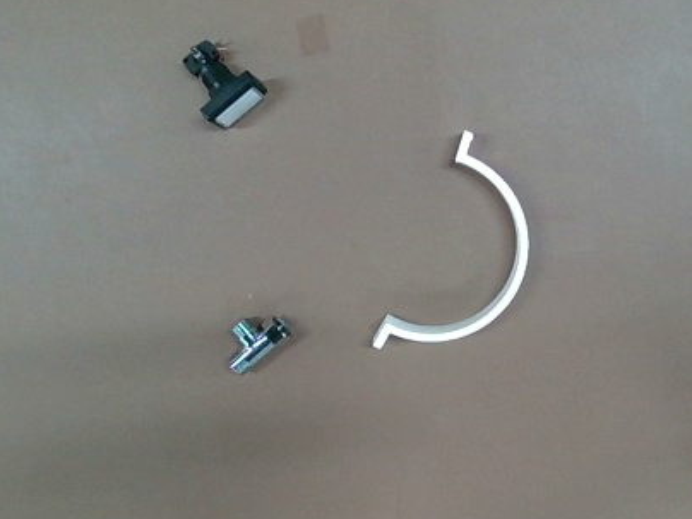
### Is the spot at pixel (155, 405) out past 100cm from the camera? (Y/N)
N

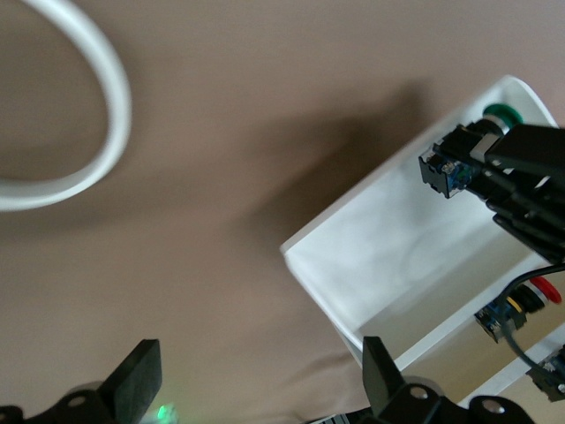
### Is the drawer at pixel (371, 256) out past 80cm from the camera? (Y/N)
N

